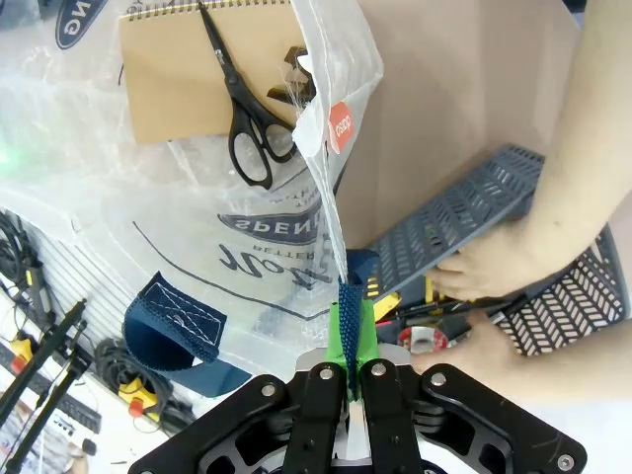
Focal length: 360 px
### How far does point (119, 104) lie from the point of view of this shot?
Around 36.1 cm.

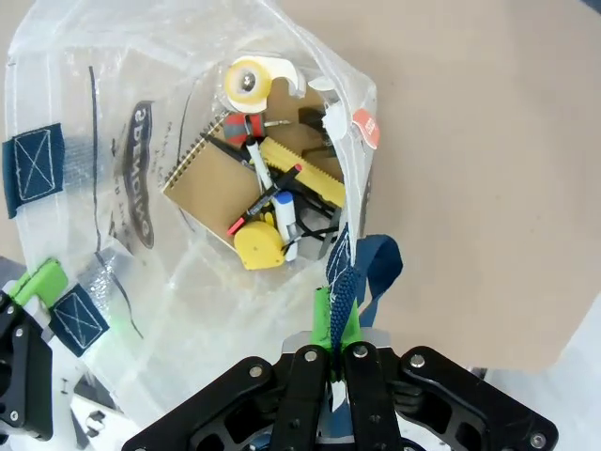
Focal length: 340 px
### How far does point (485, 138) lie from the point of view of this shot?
Around 37.0 cm.

